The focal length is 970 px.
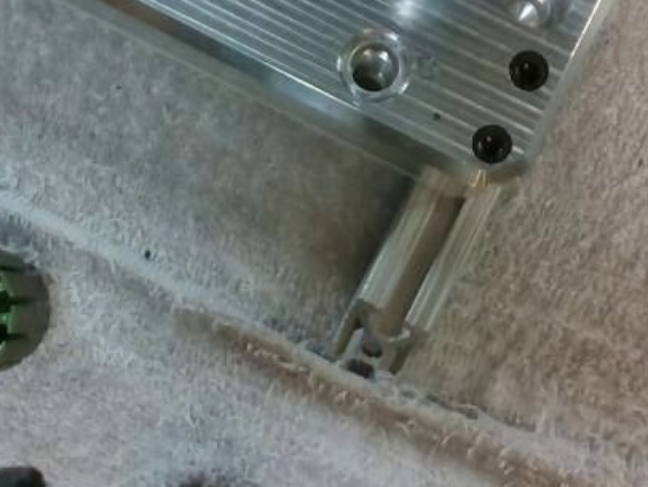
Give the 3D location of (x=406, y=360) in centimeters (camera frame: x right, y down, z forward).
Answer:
(2.5, 3.6, 30.2)

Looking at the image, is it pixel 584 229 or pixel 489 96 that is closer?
pixel 489 96

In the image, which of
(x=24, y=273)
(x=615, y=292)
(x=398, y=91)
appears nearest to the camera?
(x=398, y=91)

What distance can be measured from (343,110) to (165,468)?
12.7cm

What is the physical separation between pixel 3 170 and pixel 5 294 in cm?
5.3

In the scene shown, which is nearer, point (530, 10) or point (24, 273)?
point (530, 10)

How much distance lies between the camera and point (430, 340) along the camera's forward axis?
30.6 centimetres

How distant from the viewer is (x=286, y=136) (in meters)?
0.308

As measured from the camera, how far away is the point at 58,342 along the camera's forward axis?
11.88 inches

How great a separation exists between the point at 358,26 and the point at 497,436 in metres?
0.136

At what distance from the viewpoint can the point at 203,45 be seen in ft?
0.846

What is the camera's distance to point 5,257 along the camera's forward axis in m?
0.284

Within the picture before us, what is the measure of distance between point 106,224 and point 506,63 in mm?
132

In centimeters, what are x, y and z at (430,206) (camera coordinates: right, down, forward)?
(3.1, -1.1, 28.5)

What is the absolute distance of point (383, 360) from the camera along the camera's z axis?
29.9 cm

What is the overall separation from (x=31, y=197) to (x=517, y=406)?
16.6 centimetres

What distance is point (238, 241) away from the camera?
1.004 ft

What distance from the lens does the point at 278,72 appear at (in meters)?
0.256

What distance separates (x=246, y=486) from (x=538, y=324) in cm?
10.5

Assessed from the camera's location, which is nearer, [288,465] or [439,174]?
[439,174]

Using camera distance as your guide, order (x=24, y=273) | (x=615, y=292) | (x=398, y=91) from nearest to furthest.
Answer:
(x=398, y=91) → (x=24, y=273) → (x=615, y=292)

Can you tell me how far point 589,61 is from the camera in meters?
0.314

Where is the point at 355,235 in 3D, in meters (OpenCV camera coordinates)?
(0.010, -0.003, 0.307)
